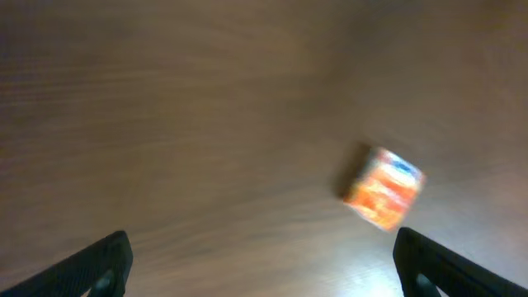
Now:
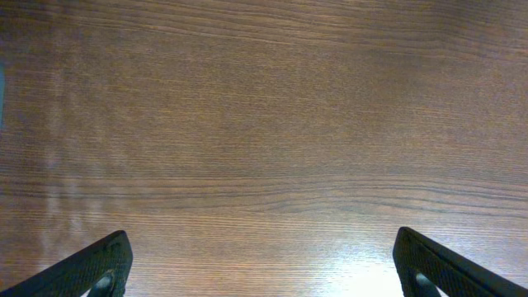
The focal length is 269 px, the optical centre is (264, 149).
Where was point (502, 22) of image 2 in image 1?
[335, 25]
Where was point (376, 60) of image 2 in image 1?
[228, 87]
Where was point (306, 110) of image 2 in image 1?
[170, 154]
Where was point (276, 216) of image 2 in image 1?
[170, 270]
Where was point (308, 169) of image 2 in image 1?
[189, 212]
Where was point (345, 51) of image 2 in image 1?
[194, 86]
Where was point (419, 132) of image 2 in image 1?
[292, 143]
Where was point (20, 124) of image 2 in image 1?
out of view
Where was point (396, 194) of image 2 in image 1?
[288, 209]
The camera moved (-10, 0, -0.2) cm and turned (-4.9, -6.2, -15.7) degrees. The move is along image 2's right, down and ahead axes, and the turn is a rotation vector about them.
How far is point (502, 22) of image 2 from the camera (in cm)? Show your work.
Same point in image 1: (335, 25)
Lens distortion: small
With the camera's turn undone = (335, 25) rotated by (4.9, 6.2, 15.7) degrees = (408, 21)
Shift in x = 408 − 502 = -94 px
Pixels from centre = 408 − 264 = 144 px
Depth = (focal length × move right − pixels from centre × move ahead) ÷ shift = (269 × (-10) − 144 × (-0.2)) ÷ (-94) = (-2690 − (-28.8)) ÷ (-94) = -2661.2 ÷ (-94) = 28.3 cm
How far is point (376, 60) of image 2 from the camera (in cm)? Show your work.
Same point in image 1: (228, 87)
Lens distortion: small
With the camera's turn undone = (228, 87) rotated by (4.9, 6.2, 15.7) degrees = (278, 59)
Shift in x = 278 − 376 = -98 px
Pixels from centre = 278 − 264 = 14 px
Depth = (focal length × move right − pixels from centre × move ahead) ÷ shift = (269 × (-10) − 14 × (-0.2)) ÷ (-98) = (-2690 − (-2.8)) ÷ (-98) = -2687.2 ÷ (-98) = 27.4 cm
